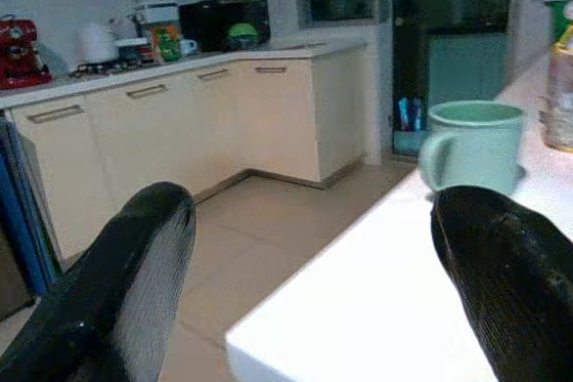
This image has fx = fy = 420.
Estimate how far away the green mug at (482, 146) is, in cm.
32.5
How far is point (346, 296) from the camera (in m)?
0.26
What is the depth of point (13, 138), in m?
1.35
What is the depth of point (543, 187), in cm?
35.9
